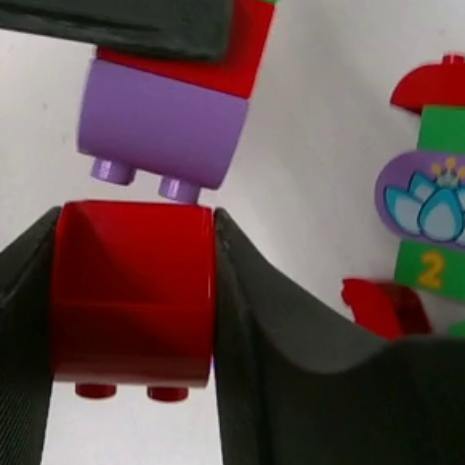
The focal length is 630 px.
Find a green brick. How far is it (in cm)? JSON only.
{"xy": [456, 274], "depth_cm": 25.2}
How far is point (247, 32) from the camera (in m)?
0.119
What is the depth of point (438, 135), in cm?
26.5
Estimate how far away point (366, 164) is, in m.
0.320
